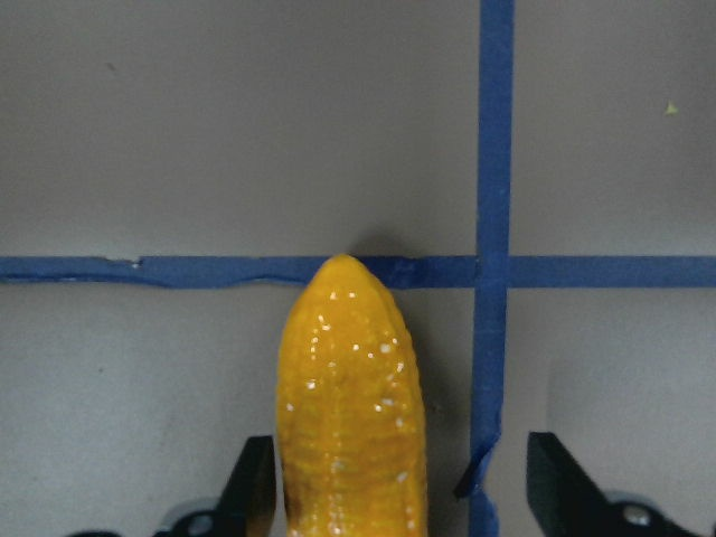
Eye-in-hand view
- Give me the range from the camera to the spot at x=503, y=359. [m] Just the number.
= 0.164
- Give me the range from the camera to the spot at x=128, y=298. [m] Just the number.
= 0.159
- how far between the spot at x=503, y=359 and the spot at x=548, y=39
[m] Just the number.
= 0.098
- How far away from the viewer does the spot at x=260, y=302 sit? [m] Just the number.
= 0.161
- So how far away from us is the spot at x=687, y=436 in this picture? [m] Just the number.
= 0.168
